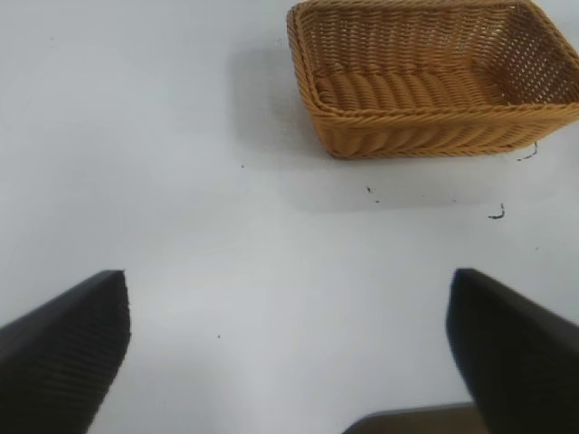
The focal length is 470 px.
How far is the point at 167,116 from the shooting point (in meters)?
0.409

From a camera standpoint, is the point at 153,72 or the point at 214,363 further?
the point at 153,72

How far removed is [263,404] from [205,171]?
183mm

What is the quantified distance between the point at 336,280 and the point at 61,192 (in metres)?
0.216

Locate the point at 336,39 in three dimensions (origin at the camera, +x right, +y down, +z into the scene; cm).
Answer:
(3.7, -15.1, 42.8)

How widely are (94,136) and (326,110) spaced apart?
199 millimetres

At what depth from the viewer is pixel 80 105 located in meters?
0.410

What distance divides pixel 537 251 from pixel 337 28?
0.823ft

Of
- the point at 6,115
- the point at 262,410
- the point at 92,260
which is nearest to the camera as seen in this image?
the point at 262,410

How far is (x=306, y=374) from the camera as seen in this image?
289mm

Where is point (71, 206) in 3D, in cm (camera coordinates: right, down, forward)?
(-16.5, 0.1, 34.8)

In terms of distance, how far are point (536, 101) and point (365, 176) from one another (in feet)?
0.552

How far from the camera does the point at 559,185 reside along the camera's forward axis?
1.295 ft

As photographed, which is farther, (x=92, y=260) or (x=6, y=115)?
(x=6, y=115)

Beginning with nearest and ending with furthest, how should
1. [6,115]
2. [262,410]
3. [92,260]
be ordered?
[262,410] < [92,260] < [6,115]

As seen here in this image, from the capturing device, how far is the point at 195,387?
28.0cm

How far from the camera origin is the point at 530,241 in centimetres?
35.8

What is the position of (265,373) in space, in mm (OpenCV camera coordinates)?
(-18, 104, 288)

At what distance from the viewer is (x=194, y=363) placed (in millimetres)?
289

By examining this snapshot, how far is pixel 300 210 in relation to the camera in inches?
14.20

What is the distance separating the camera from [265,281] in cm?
32.3

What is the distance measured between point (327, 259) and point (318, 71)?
0.195 meters
